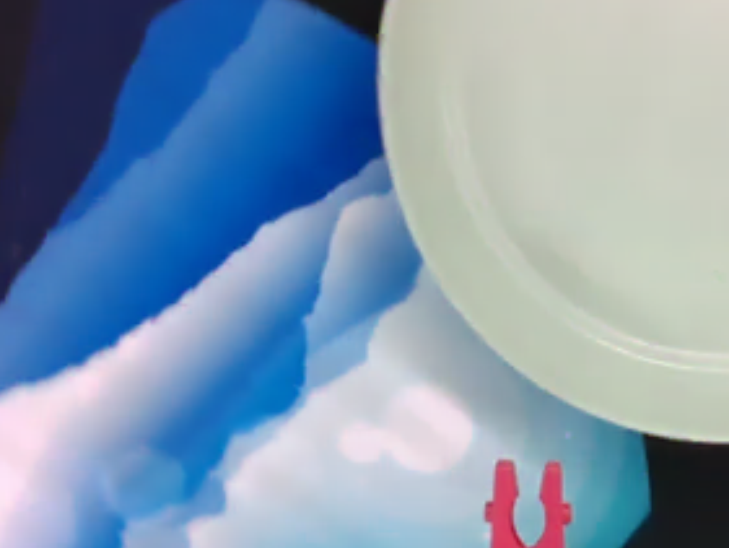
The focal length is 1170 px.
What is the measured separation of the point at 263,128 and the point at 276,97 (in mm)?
10

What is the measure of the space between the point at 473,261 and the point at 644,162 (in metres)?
0.061

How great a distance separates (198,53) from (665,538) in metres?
0.210

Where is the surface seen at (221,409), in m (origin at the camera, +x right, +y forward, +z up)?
(-0.045, 0.379, -0.043)

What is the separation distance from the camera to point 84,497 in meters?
0.388

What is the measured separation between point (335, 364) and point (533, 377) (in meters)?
0.068

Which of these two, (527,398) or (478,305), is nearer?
(478,305)

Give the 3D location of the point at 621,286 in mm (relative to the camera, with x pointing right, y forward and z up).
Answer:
(78, 350, -4)

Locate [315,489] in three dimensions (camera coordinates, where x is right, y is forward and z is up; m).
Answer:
(-0.016, 0.380, -0.069)

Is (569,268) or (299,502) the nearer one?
(569,268)

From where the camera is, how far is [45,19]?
365mm

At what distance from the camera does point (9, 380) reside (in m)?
0.384

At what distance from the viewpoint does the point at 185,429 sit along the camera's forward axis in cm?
38.1

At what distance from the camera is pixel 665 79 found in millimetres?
343

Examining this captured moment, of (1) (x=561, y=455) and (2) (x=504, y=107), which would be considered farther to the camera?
(1) (x=561, y=455)

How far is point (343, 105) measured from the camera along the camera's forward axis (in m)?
0.360

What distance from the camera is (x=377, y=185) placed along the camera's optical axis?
363 millimetres

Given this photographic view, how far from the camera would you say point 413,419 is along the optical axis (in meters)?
0.373

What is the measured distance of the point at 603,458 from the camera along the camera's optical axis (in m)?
0.369

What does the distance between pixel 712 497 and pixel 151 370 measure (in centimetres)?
18.4

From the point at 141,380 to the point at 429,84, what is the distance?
0.132 m
